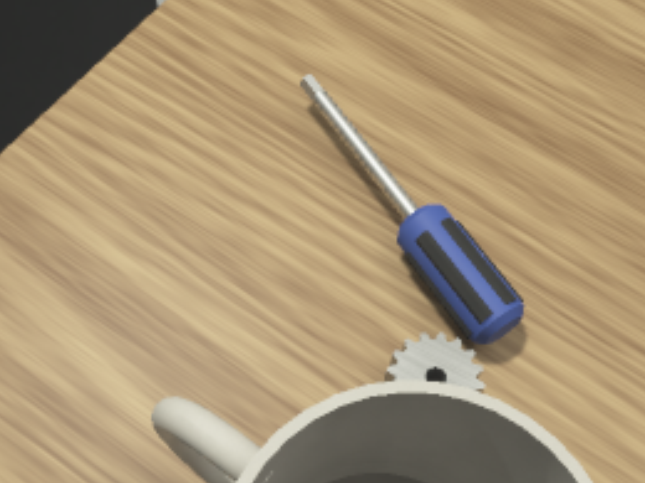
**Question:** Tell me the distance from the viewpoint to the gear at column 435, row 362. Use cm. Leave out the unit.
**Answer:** 25.0

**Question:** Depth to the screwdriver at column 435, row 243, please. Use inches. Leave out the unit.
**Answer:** 10.5

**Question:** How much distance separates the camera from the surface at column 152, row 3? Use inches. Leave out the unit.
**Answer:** 34.3

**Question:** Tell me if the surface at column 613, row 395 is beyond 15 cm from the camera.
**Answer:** Yes.

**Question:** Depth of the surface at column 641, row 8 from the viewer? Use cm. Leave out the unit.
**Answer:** 35.8

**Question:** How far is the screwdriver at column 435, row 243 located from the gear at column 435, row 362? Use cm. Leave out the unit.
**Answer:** 4.4

